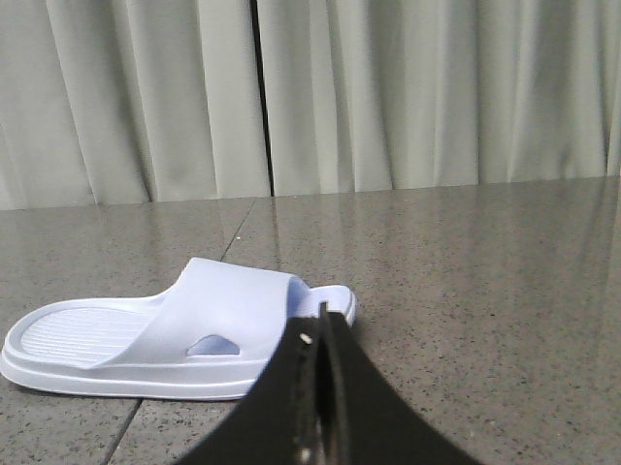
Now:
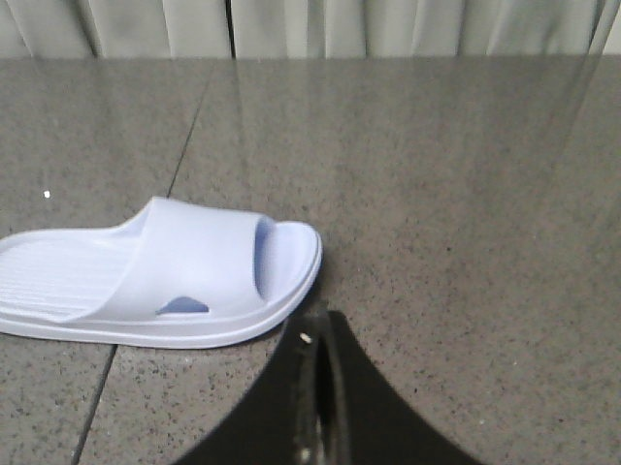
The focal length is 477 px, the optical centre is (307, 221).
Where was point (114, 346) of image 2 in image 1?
[139, 400]
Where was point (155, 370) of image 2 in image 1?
[180, 420]
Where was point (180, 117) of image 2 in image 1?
[222, 234]
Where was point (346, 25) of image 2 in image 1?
[372, 163]
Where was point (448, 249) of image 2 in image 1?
[492, 315]
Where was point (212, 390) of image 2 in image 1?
hidden
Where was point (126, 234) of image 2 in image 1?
[163, 302]
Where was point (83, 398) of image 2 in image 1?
[100, 445]
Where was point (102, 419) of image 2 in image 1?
[117, 464]
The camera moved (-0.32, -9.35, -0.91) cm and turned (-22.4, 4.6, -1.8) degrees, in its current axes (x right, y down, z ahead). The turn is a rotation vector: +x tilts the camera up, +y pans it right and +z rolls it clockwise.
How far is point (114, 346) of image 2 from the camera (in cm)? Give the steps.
Match in image 1: (139, 400)
Lens distortion: small
Corrected for the turn = (139, 400) rotated by (22.4, -4.6, 1.8) degrees = (104, 202)
Shift in y = 202 − 346 = -144 px
Pixels from centre = 202 − 221 = -19 px
Depth = (focal length × move down − pixels from centre × move ahead) ÷ shift = (477 × (-9.35) − (-19) × (-0.91)) ÷ (-144) = (-4459.95 − 17.29) ÷ (-144) = -4477.24 ÷ (-144) = 31.1 cm
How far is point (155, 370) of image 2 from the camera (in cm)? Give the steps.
Match in image 1: (180, 420)
Lens distortion: small
Corrected for the turn = (180, 420) rotated by (22.4, -4.6, 1.8) degrees = (146, 221)
Shift in y = 221 − 370 = -149 px
Pixels from centre = 221 − 221 = 0 px
Depth = (focal length × move down − pixels from centre × move ahead) ÷ shift = (477 × (-9.35) − 0 × (-0.91)) ÷ (-149) = (-4459.95 − 0) ÷ (-149) = -4459.95 ÷ (-149) = 29.9 cm
